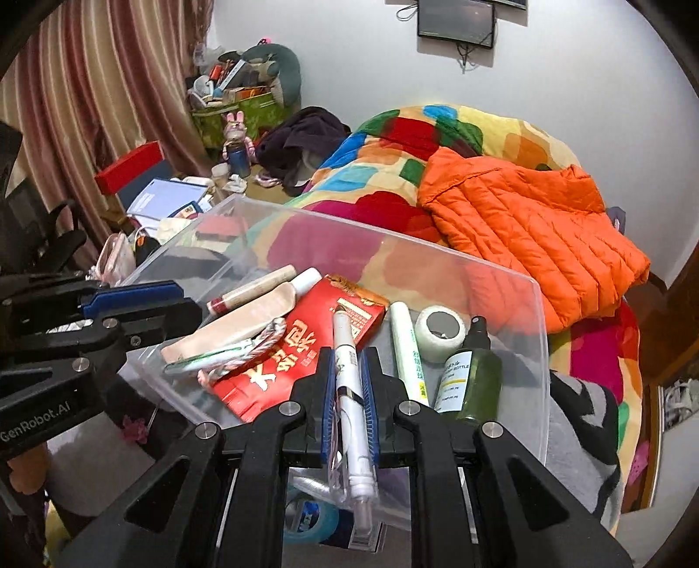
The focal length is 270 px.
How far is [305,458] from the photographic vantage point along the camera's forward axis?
6.4cm

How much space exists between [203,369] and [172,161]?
1854 millimetres

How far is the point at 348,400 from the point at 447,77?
5.368 feet

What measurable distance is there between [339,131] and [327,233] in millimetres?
844

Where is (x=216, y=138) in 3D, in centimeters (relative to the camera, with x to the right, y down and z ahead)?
(-84.7, -100.8, 144.2)

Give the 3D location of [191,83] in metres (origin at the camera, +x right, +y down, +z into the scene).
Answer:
(-1.071, -1.455, 1.243)

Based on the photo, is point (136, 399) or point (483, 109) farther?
point (483, 109)

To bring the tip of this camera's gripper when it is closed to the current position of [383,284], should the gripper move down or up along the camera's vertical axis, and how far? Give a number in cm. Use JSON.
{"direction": "up", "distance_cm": 4.1}

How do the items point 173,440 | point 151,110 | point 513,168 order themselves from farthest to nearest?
point 151,110 > point 513,168 > point 173,440

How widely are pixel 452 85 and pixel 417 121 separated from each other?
0.90 meters

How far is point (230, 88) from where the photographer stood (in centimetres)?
122.1

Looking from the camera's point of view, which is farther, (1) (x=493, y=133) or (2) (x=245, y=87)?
(2) (x=245, y=87)

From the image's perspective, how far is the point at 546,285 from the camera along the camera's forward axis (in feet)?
1.00

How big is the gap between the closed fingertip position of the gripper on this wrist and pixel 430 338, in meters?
0.08

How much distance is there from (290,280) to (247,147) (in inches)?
38.35

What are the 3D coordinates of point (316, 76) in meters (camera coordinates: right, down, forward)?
(-0.169, -1.352, 1.311)

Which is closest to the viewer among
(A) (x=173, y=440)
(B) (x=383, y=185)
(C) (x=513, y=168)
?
(A) (x=173, y=440)

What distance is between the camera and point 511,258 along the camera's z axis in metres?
0.34

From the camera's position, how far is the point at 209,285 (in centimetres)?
22.0

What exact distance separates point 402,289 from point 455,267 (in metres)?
0.05

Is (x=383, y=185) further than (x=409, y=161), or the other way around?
(x=409, y=161)

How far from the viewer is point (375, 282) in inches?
8.34

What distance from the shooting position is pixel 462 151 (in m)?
0.59

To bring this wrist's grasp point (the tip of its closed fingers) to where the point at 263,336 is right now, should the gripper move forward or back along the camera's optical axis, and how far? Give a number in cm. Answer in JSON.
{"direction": "forward", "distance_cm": 4.9}

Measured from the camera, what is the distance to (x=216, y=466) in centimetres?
5.6

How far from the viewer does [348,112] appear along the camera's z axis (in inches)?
57.06

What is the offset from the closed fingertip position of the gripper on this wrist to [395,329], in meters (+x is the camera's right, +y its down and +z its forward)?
(0.036, -0.008, 0.064)
